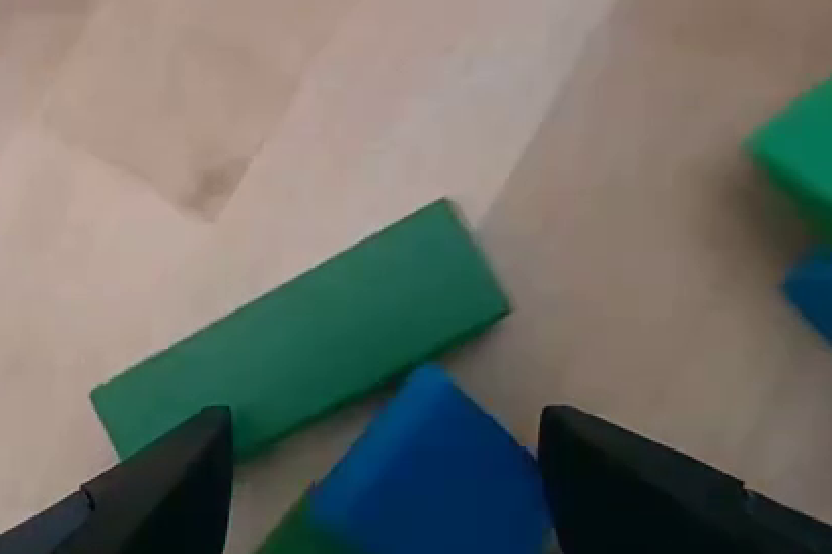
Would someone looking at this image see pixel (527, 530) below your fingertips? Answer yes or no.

Yes

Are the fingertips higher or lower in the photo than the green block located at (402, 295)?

Lower

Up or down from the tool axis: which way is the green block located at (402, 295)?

Up

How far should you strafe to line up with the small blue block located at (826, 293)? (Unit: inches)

3.2 inches right

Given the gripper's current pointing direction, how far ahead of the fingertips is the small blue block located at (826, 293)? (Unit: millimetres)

Roughly 18 millimetres

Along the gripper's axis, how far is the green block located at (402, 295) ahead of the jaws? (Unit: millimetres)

Roughly 16 millimetres

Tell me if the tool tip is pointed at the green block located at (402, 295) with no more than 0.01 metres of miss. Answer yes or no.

No

